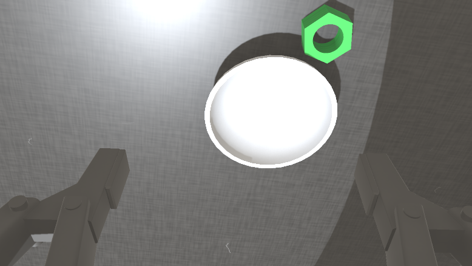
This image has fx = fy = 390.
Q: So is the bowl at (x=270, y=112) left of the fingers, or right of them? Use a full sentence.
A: Horizontally, the bowl is offset from the gripper to the right.
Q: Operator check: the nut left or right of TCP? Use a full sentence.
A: To grasp the nut, the jaws have to slide right.
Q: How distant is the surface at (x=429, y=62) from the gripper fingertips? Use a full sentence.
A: The gap from the gripper tips to the surface at (x=429, y=62) is around 6.7 inches.
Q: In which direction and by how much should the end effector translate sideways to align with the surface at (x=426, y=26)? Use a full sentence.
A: The lateral offset of the surface at (x=426, y=26) from the gripper fingertips is 4.1 inches right.
